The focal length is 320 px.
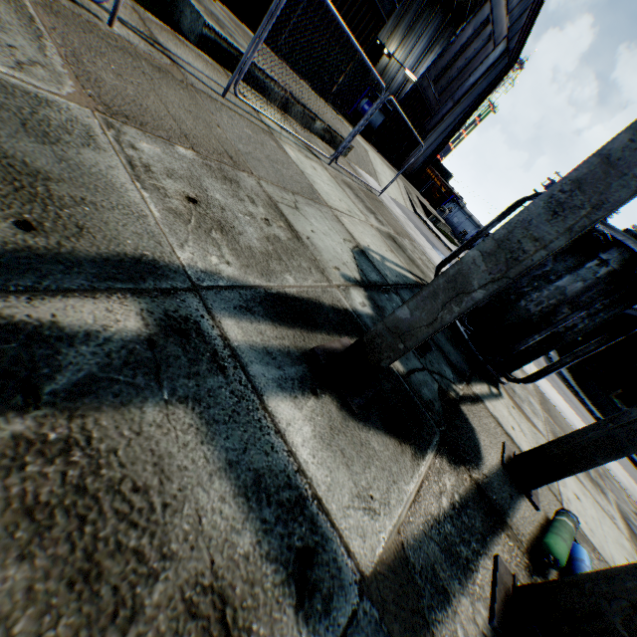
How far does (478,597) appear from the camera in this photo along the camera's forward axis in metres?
2.15

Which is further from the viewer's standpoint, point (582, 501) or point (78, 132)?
point (582, 501)

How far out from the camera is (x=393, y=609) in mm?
1662

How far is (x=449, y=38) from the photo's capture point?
2680 cm

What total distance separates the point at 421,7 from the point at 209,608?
39.5 metres

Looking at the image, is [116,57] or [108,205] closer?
[108,205]

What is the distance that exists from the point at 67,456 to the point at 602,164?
9.21ft

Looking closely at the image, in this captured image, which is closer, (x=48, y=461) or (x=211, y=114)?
(x=48, y=461)

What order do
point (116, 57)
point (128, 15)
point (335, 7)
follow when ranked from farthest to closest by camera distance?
1. point (335, 7)
2. point (128, 15)
3. point (116, 57)

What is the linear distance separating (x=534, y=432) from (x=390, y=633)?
5.81 m

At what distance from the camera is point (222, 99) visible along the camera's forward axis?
5.55 m

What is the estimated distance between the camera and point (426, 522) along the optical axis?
2.27 metres

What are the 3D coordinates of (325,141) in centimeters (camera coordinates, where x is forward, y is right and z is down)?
(1099, 26, -610)

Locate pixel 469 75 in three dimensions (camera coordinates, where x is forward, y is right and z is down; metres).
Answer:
(22.59, 10.70, -17.26)

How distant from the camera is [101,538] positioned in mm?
1075

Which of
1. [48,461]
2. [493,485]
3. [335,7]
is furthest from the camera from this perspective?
[335,7]

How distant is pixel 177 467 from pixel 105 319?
80 centimetres

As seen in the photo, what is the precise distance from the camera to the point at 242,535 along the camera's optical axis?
1.38 m

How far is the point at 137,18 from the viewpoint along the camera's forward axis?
16.7ft

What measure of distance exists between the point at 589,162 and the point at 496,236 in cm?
55

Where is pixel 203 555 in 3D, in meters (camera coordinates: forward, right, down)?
(1.24, -0.45, 0.93)

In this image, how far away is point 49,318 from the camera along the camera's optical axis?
140 centimetres

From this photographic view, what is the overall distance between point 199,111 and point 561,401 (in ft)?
45.1
